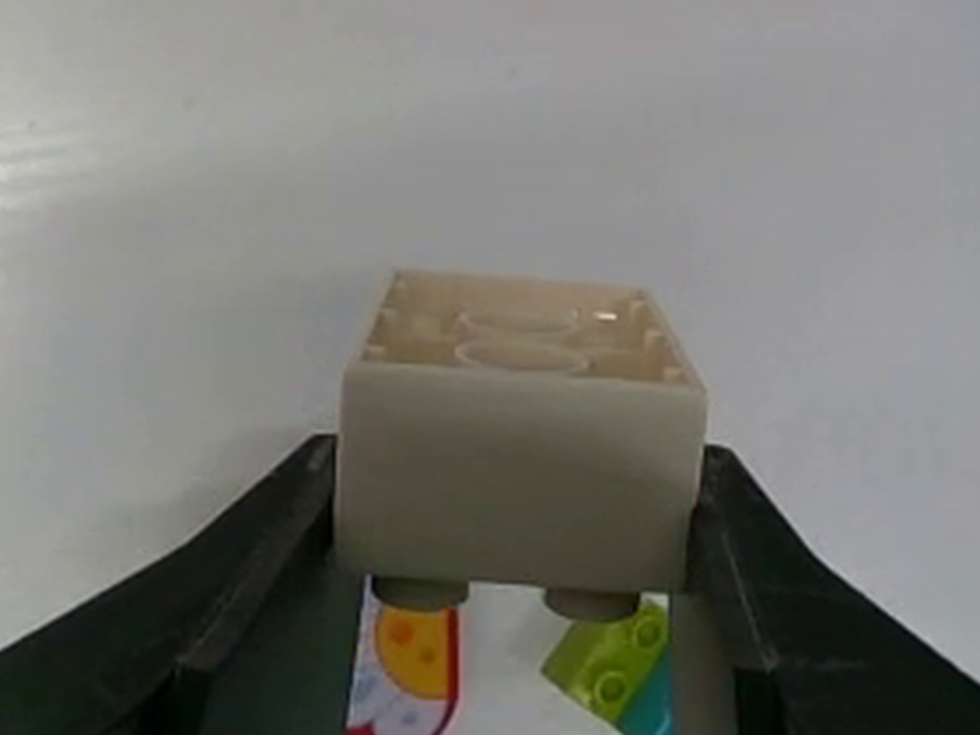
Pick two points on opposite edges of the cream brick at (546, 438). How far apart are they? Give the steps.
True span ≈ 3.2 cm
Edge pixels: (341, 417), (700, 454)
Span in the image = √((700 - 341)² + (454 - 417)²) = 361 px
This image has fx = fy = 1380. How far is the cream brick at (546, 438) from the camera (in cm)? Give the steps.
Depth = focal length · true span / span in the image = 1380 · 3.2 / 361 = 12.2 cm
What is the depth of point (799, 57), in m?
0.370
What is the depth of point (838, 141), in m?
0.375
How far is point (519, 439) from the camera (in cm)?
12.2
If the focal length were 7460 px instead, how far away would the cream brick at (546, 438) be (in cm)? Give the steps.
Depth = focal length · true span / span in the image = 7460 · 3.2 / 361 = 66.1 cm
